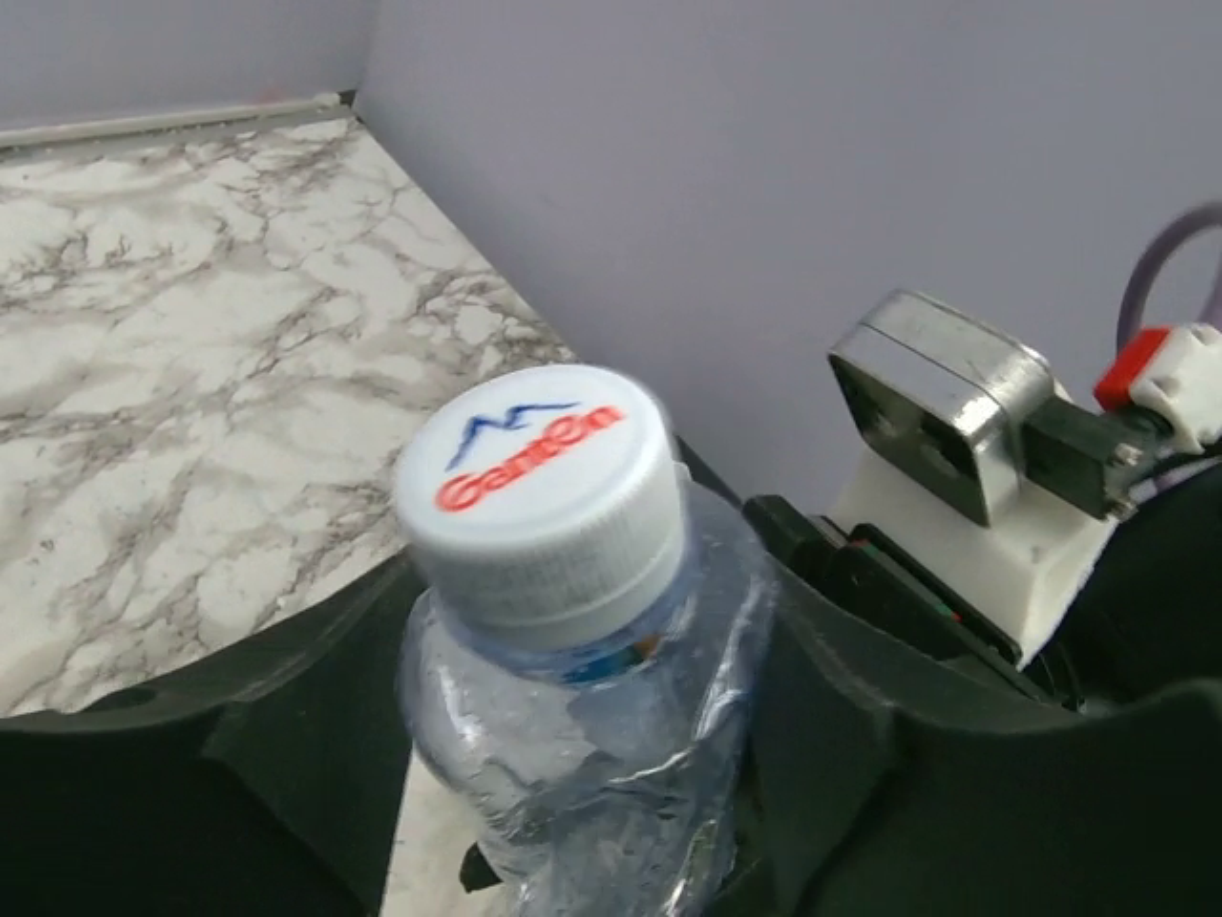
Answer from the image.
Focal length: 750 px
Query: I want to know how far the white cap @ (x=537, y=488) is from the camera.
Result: 8.0 centimetres
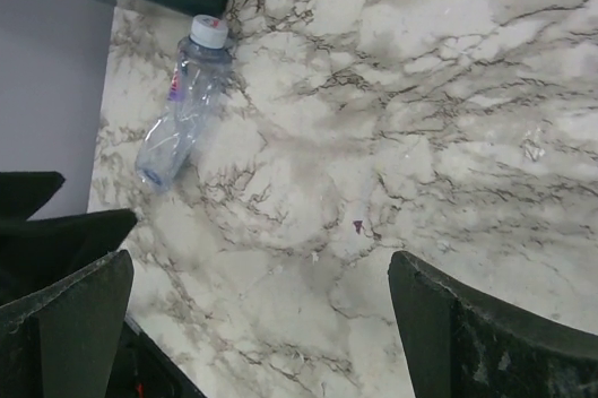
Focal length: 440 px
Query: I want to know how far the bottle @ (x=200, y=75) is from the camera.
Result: 41.6 centimetres
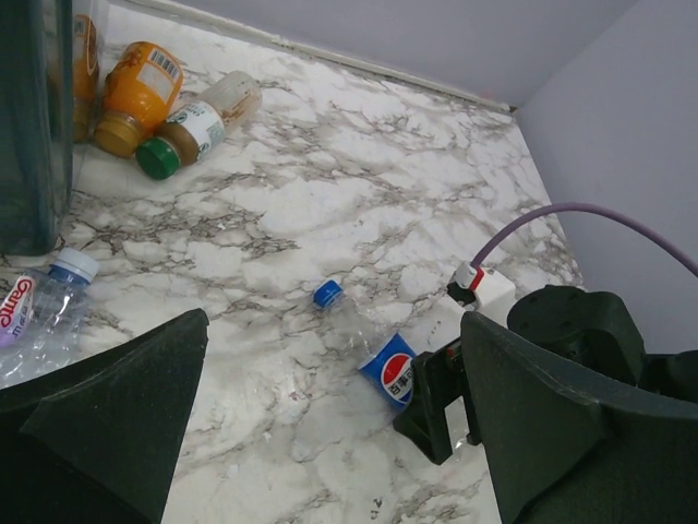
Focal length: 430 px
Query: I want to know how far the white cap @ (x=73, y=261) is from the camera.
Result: 34.4 centimetres
